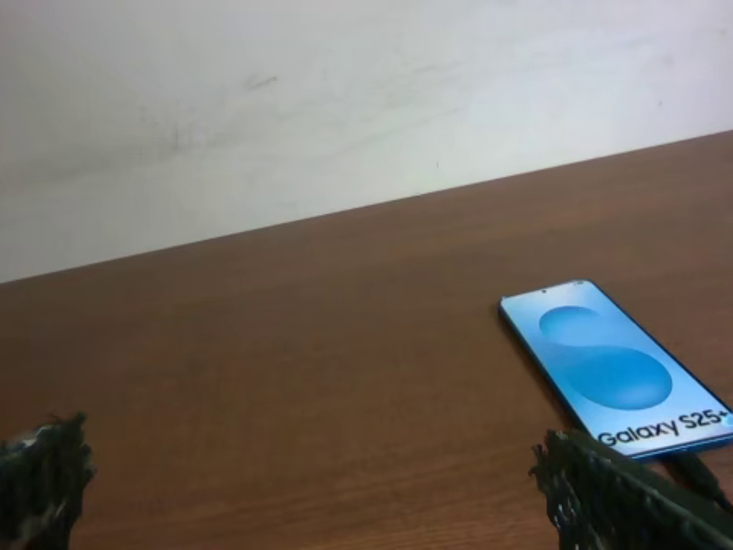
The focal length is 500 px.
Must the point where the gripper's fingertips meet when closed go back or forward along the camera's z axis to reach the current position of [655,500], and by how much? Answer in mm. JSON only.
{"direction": "back", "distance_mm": 22}

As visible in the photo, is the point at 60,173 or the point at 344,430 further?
the point at 60,173

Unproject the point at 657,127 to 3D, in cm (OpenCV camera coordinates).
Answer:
(34.5, -17.6, 62.0)

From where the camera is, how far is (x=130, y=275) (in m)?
0.572

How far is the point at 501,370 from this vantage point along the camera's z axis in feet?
1.131

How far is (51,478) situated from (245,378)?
306mm

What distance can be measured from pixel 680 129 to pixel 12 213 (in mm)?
824

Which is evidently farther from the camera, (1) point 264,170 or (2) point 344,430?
(1) point 264,170

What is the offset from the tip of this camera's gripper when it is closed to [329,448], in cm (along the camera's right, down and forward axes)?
(-1.4, 7.5, 21.4)

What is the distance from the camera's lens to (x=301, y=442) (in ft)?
1.041

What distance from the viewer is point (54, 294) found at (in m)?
0.564

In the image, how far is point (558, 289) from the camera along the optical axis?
1.303 ft

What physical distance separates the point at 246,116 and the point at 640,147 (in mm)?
475

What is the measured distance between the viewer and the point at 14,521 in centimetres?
7.1

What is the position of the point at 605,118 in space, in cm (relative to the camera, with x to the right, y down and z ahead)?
(27.9, -18.4, 60.7)

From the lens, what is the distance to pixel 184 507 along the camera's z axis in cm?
28.6

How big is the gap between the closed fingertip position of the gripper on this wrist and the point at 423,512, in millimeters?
196

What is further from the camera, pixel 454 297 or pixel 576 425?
pixel 454 297

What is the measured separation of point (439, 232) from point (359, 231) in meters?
0.092

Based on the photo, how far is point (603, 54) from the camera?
570 mm

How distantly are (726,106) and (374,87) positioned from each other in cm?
41.5

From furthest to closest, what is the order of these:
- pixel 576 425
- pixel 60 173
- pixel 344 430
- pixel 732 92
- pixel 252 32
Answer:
pixel 732 92 > pixel 60 173 > pixel 252 32 > pixel 344 430 > pixel 576 425

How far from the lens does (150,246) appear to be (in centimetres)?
62.3

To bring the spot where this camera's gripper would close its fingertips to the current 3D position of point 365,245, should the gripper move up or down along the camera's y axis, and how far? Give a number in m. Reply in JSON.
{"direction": "up", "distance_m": 0.066}

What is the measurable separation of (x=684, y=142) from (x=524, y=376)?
1.500ft

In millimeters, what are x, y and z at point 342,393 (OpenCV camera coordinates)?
(-17, 83, 349)

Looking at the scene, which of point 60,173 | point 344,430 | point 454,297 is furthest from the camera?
point 60,173
